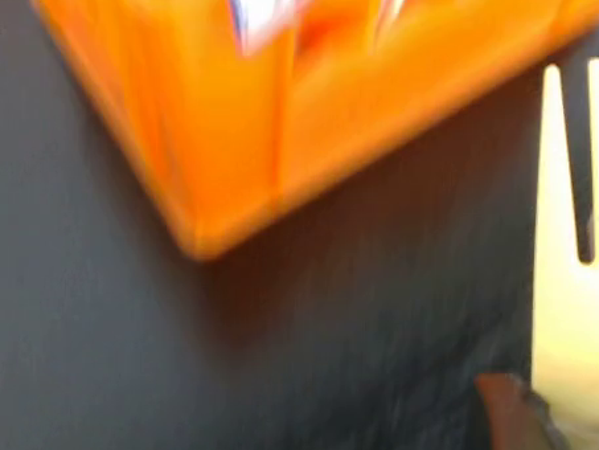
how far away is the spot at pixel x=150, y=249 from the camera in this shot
~31.1 centimetres

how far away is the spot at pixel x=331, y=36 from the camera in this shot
~24.3 centimetres

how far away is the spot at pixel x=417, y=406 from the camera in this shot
~28.9 centimetres

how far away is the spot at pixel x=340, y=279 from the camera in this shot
~30.9 centimetres

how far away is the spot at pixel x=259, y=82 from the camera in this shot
~23.6 centimetres

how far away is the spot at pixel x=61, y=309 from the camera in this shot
~30.0 centimetres

